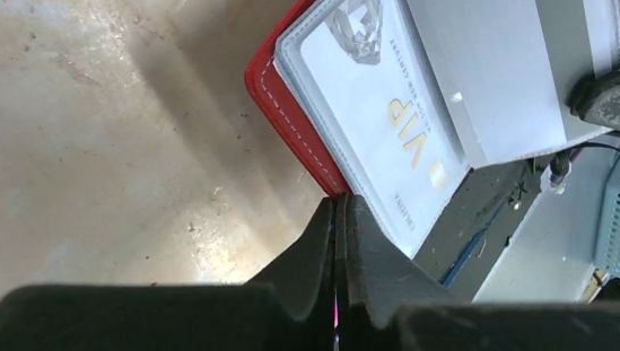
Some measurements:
<question>How long would a straight line from the grey card near 490,42 to the red cover near 293,115 be, in mm? Roughly is fine.</question>
<answer>Best guess: 68 mm.</answer>
<question>Estimate the real-world distance between the white credit card marked VIP near 389,121 and the spot at pixel 156,187. Use mm. Roughly is fine.</question>
<answer>~72 mm</answer>
<question>Who's farther from the camera here, the red cover near 293,115 or the white credit card marked VIP near 389,121?</question>
<answer>The white credit card marked VIP, I'd say.</answer>
<question>At what distance from the camera does the grey card near 490,42 appear, in mm? Roughly is fine.</question>
<answer>Approximately 146 mm.</answer>
